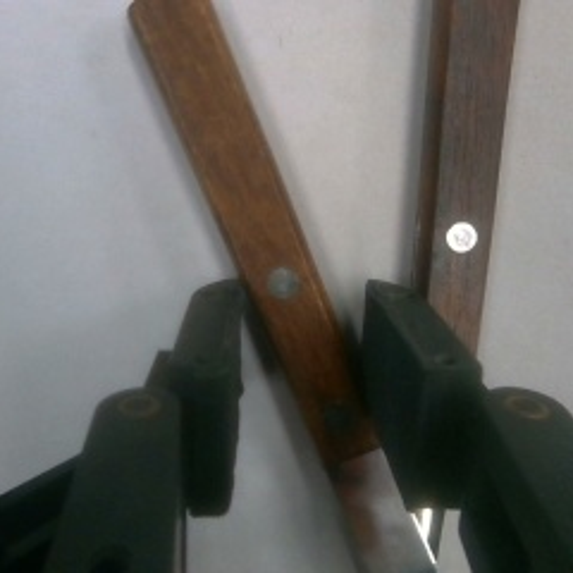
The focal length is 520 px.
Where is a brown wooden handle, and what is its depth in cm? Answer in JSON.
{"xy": [177, 29], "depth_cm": 9.7}
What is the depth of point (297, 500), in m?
0.11
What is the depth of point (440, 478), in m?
0.07
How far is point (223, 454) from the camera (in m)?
0.07
